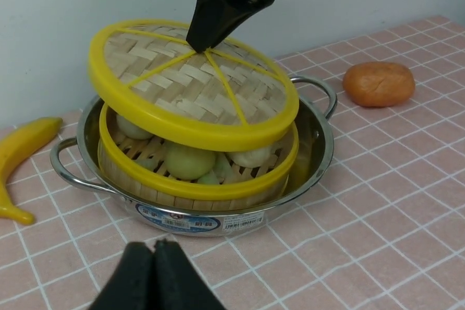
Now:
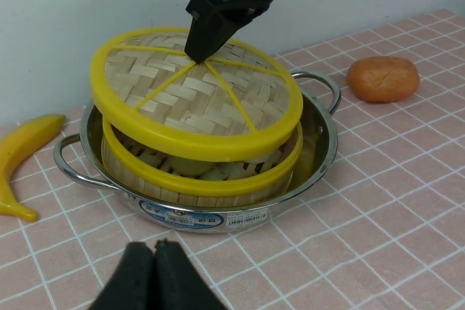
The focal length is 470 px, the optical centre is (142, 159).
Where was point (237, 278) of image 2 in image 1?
[233, 281]
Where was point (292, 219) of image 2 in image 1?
[288, 223]
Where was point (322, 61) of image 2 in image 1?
[318, 66]
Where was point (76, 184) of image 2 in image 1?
[73, 187]
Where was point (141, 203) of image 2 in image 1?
[138, 206]
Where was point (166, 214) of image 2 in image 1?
[163, 218]
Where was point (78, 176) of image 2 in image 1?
[74, 179]
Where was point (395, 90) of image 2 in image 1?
[391, 94]
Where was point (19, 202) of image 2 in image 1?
[15, 205]
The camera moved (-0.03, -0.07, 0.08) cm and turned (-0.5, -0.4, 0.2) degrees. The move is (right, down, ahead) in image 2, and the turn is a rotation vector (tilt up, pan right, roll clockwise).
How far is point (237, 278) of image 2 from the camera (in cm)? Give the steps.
In image 1: (233, 281)
Lens distortion: small
Corrected for the turn = (233, 281) rotated by (0.5, 0.4, -0.2) degrees = (237, 276)
Disparity in y = 276 - 278 = -2 px, too small to triangulate
Depth: about 44.5 cm
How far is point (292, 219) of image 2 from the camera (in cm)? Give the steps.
In image 1: (288, 223)
Lens distortion: small
Corrected for the turn = (288, 223) rotated by (0.5, 0.4, -0.2) degrees = (292, 218)
Disparity in y = 218 - 219 = -1 px, too small to triangulate
Depth: about 49.9 cm
